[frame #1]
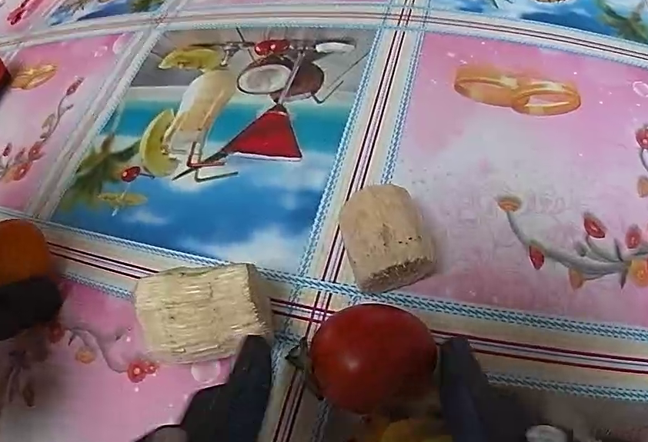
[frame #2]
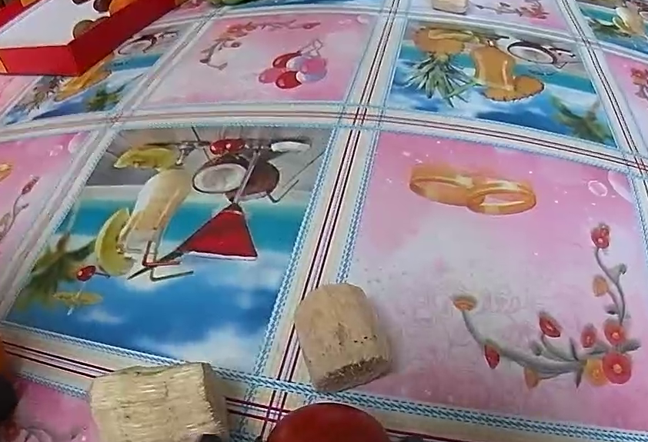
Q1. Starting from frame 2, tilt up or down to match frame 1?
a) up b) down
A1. b)

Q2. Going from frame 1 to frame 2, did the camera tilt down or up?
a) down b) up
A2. b)

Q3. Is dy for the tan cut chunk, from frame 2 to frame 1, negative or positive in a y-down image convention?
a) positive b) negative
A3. b)

